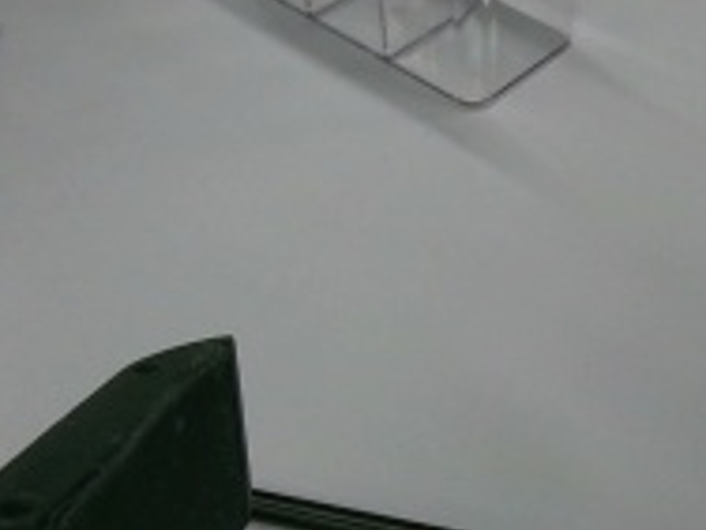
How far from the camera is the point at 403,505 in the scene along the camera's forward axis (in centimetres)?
19.3

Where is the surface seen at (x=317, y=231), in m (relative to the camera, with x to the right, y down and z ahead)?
(-0.009, -0.010, 0.256)

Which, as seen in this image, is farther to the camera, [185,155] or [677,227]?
[185,155]

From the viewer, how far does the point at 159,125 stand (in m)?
0.296

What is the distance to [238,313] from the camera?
0.238m

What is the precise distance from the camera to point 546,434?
7.87 inches

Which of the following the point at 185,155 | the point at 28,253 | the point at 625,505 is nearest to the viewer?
the point at 625,505

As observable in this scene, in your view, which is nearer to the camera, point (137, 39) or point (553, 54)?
point (553, 54)

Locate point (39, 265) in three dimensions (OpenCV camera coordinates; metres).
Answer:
(-0.089, 0.001, 0.260)

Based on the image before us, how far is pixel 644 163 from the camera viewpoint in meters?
0.260

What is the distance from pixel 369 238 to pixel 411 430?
0.068 metres

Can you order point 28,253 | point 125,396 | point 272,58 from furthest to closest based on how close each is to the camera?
point 272,58 → point 28,253 → point 125,396

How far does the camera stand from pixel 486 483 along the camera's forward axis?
0.194m

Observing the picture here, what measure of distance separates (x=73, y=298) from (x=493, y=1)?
15.3cm

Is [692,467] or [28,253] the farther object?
[28,253]

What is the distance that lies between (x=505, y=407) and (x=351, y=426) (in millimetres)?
40

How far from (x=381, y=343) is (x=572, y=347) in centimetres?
5.2

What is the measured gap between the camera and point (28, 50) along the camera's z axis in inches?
13.07

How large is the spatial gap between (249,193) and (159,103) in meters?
0.058

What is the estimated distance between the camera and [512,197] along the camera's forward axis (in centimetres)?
25.6

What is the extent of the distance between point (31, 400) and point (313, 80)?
14.4 centimetres

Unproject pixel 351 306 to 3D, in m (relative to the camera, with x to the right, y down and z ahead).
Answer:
(0.000, 0.012, 0.235)

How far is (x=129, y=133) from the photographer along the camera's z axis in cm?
29.5
